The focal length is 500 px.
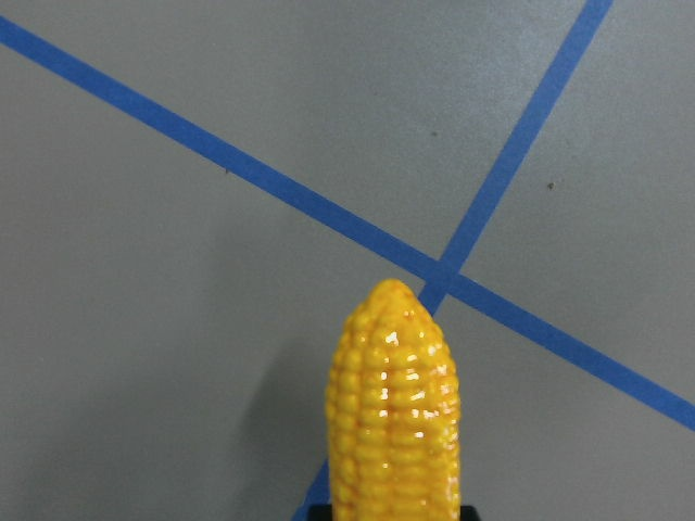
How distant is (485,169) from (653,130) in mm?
73

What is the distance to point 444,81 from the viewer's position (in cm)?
21.2

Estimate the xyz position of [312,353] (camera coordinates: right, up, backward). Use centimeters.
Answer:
(-1.5, -4.0, -21.3)

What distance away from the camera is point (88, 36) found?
8.26 inches

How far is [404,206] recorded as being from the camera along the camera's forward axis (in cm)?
21.2

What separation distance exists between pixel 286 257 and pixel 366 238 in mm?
35

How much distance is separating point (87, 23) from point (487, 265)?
0.197 m

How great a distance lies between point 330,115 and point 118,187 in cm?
9.4

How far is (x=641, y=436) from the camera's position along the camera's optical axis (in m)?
0.215

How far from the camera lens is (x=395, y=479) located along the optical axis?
11.8cm

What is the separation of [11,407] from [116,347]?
51mm

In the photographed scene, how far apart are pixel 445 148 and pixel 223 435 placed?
15.4 cm

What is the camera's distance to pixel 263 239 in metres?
0.212

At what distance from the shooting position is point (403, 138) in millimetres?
212

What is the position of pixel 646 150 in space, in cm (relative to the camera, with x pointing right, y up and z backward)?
(12.7, 4.6, -21.3)

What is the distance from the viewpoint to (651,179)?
21.3 centimetres

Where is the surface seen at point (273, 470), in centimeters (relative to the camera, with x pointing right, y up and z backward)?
(-3.2, -9.0, -21.3)

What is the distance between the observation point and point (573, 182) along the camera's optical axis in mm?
213
